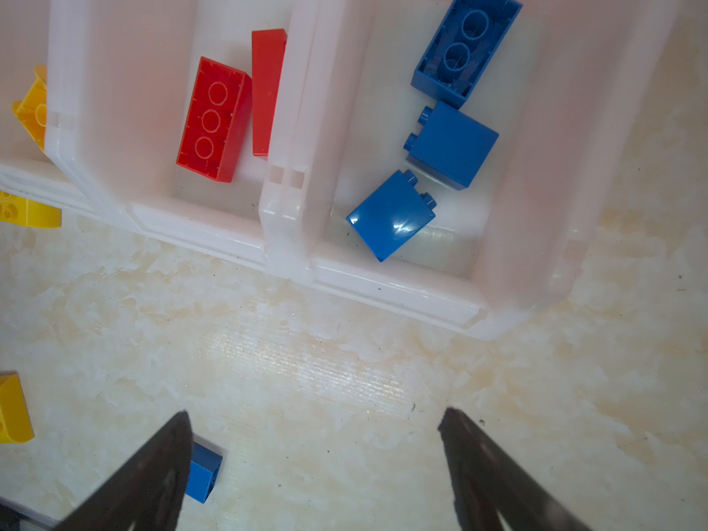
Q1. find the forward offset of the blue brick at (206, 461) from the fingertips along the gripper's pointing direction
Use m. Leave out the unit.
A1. 0.091

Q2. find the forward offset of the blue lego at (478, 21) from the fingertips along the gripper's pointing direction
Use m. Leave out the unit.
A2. 0.130

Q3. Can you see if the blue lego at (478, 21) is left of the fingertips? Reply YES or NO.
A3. NO

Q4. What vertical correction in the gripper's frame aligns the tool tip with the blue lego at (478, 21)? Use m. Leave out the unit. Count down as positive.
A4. -0.120

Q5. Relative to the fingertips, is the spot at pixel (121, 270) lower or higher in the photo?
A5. higher

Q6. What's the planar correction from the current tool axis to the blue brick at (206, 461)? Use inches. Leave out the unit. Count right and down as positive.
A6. -3.5, 6.5

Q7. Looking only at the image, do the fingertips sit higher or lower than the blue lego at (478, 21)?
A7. lower

